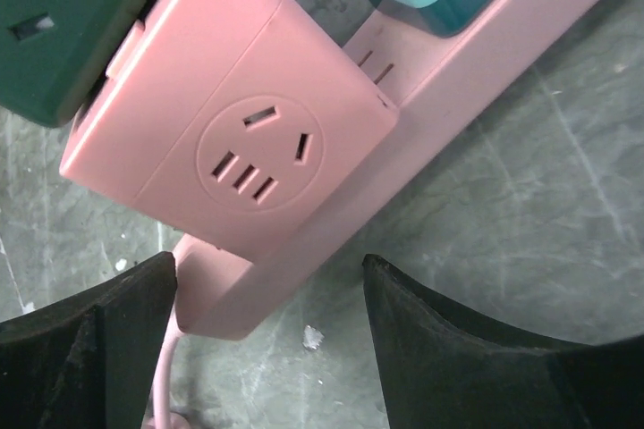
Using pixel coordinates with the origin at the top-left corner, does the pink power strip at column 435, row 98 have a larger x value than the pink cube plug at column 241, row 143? Yes.
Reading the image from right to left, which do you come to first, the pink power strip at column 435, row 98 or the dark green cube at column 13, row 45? The pink power strip.
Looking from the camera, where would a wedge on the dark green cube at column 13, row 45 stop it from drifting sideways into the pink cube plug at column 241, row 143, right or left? Right.
